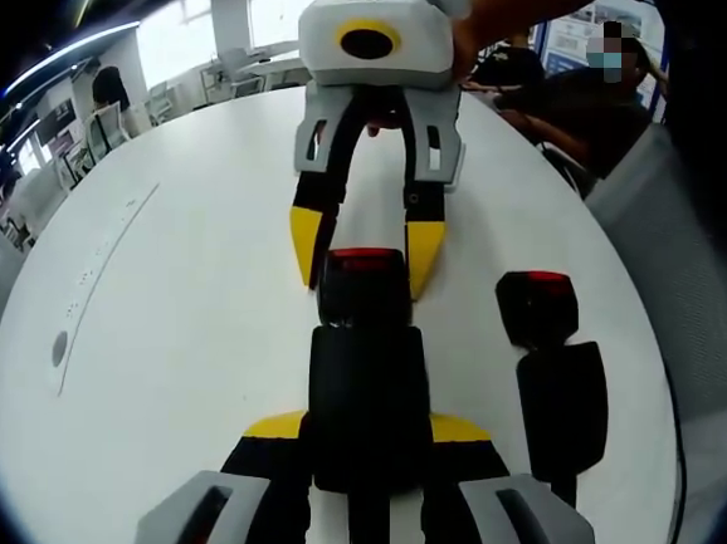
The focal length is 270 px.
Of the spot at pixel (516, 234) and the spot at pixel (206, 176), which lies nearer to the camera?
the spot at pixel (516, 234)
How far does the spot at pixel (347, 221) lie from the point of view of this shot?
8.2 in
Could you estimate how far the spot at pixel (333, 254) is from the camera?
5.7 in
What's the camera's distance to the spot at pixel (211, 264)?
7.2 in
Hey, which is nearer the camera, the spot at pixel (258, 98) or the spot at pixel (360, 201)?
the spot at pixel (360, 201)
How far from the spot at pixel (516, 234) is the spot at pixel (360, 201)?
5.5 in
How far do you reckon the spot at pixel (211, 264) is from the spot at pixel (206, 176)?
6.3 in
